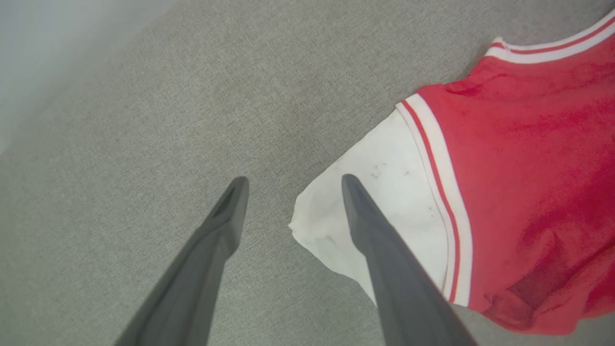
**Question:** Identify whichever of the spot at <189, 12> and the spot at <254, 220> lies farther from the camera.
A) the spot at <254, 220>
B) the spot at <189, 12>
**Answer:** B

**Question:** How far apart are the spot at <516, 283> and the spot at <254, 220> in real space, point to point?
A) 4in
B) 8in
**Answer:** B

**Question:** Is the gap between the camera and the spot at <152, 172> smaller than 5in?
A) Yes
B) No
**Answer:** B

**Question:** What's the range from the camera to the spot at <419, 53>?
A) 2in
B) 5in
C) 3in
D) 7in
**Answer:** D

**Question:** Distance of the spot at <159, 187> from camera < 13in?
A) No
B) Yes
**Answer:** B

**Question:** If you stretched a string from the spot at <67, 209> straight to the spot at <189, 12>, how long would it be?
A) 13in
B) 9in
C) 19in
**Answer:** B

